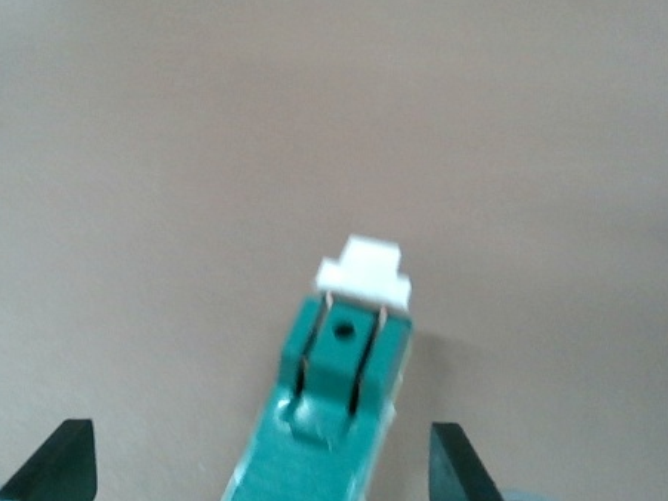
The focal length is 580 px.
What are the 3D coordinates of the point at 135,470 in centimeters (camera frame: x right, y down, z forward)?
(-8.3, 9.2, 23.7)

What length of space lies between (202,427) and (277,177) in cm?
15.9

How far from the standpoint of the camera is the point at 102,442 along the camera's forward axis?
24.5 centimetres

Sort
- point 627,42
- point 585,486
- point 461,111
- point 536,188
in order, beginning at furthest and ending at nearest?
point 627,42, point 461,111, point 536,188, point 585,486

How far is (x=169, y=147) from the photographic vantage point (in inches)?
14.56

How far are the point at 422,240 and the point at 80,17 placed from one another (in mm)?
381

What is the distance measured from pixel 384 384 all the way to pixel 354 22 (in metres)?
0.337

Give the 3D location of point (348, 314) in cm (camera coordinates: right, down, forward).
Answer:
(0.6, 2.5, 22.7)

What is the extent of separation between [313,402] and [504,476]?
0.083 m

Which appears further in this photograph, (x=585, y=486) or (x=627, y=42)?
(x=627, y=42)

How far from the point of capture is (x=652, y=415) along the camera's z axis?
0.247 metres

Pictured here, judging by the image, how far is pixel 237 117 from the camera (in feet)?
1.268

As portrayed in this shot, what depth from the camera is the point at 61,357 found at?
272 millimetres

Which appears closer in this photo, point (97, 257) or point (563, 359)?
point (563, 359)

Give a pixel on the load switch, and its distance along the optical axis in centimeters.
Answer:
(316, 461), 20.7 centimeters

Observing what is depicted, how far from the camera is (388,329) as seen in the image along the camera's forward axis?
8.75 inches

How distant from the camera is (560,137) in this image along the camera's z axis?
1.183 feet

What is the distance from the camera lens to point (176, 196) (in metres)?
0.340
